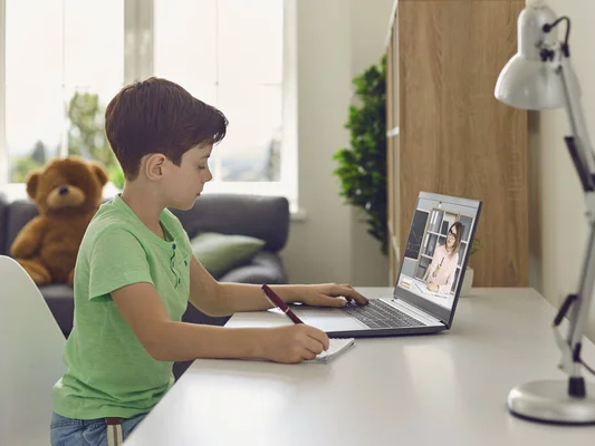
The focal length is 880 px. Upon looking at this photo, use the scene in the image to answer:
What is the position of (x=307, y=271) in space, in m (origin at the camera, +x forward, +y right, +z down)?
(4.34, 0.05, 0.24)

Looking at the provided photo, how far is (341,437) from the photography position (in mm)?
983

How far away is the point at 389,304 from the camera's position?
5.97 ft

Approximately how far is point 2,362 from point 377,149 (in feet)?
7.92

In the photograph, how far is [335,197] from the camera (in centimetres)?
429

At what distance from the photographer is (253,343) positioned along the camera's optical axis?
1322mm

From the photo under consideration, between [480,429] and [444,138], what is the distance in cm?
148

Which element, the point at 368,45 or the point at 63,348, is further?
the point at 368,45

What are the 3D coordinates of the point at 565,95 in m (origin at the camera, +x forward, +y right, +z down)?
(0.98, 0.30, -0.14)

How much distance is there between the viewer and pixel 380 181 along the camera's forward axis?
3682 mm

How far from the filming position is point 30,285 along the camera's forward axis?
1.66 m

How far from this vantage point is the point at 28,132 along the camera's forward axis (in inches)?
177

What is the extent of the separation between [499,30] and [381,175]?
137cm

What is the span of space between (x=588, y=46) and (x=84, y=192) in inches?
101

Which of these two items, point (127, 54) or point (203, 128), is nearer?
point (203, 128)

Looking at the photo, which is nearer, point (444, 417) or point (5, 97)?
point (444, 417)

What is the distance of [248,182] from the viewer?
4472mm

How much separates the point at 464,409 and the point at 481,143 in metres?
1.40

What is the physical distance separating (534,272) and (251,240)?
1.49 m

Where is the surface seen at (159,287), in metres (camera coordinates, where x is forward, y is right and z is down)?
(1.55, -0.24, 0.11)

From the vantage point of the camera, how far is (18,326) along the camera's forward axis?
5.23 feet

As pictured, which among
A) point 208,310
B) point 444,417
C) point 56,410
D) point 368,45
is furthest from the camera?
point 368,45

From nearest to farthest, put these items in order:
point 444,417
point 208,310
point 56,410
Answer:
point 444,417, point 56,410, point 208,310
